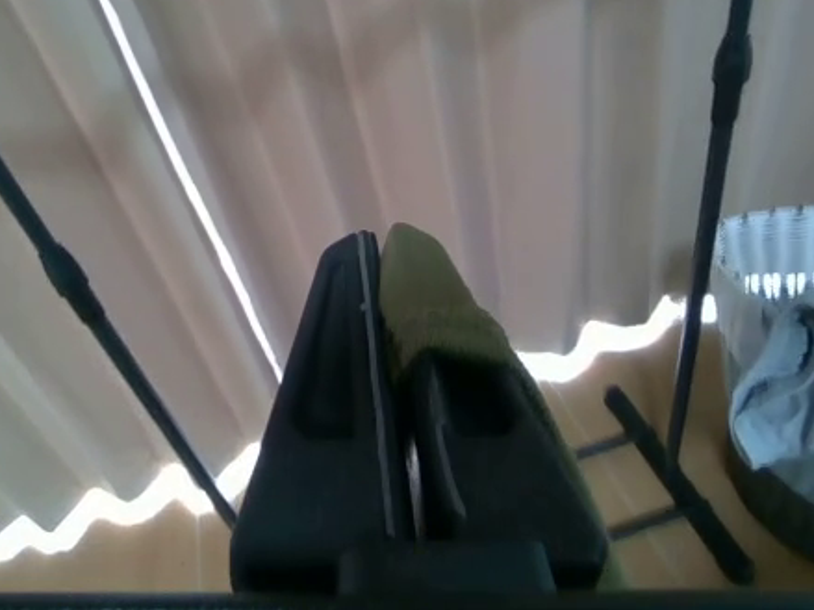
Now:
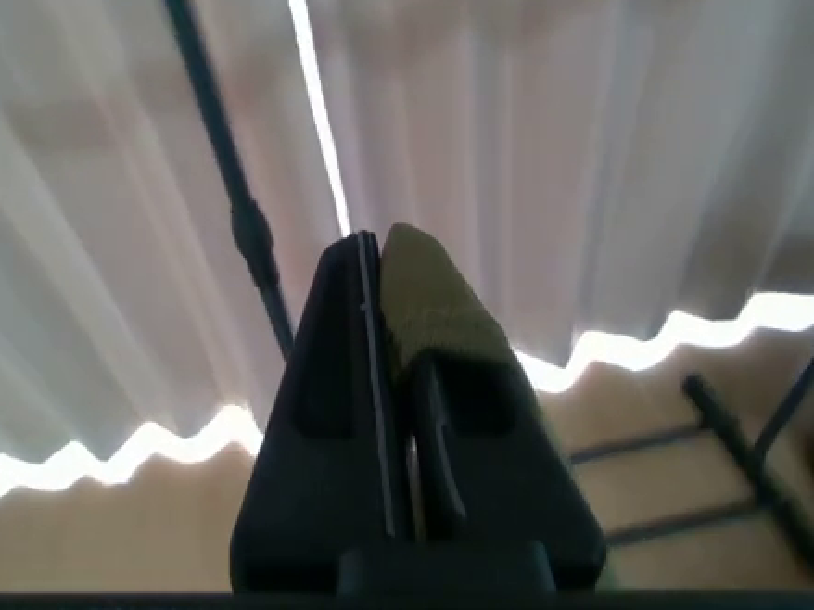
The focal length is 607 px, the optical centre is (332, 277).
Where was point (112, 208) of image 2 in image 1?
[8, 278]
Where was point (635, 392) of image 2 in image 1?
[559, 406]
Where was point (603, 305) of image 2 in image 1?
[512, 328]
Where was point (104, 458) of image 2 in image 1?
[50, 529]
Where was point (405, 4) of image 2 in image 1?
[237, 70]
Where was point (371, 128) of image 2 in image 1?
[233, 182]
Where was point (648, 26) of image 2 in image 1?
[471, 65]
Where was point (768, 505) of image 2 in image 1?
[684, 512]
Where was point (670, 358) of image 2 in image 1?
[591, 369]
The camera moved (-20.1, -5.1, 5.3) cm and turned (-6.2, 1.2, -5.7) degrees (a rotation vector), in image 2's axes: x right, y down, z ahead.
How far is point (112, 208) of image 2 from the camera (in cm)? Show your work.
Match in image 1: (8, 278)
Lens distortion: small
Without the rotation = (8, 278) rotated by (6.2, -1.2, 5.7) degrees = (-7, 178)
Shift in x = -7 − 112 = -119 px
Pixels from centre = -7 − 332 = -339 px
Depth = (focal length × move right − pixels from centre × move ahead) ÷ shift = (607 × (-20.1) − (-339) × 5.3) ÷ (-119) = (-12200.7 − (-1796.7)) ÷ (-119) = -10404 ÷ (-119) = 87.4 cm
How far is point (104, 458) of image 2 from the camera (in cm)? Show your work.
Match in image 1: (50, 529)
Lens distortion: small
Without the rotation = (50, 529) rotated by (6.2, -1.2, 5.7) degrees = (25, 429)
Shift in x = 25 − 104 = -79 px
Pixels from centre = 25 − 332 = -307 px
Depth = (focal length × move right − pixels from centre × move ahead) ÷ shift = (607 × (-20.1) − (-307) × 5.3) ÷ (-79) = (-12200.7 − (-1627.1)) ÷ (-79) = -10573.6 ÷ (-79) = 133.8 cm
